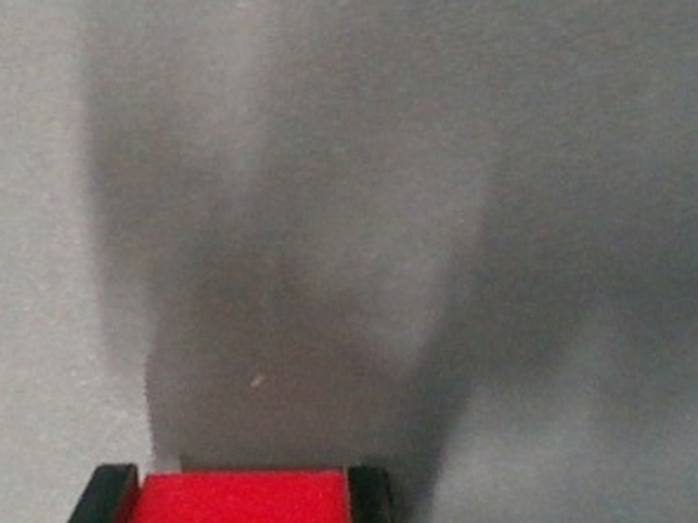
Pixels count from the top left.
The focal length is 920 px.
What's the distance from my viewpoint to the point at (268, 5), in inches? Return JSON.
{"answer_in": 5.5}
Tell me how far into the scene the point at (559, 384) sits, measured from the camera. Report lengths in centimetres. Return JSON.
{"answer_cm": 15.7}
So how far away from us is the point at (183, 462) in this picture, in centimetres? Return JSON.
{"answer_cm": 16.8}
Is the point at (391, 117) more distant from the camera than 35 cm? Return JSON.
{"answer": false}
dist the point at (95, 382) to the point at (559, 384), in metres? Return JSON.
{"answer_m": 0.081}
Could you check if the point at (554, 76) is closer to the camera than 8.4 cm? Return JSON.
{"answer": false}
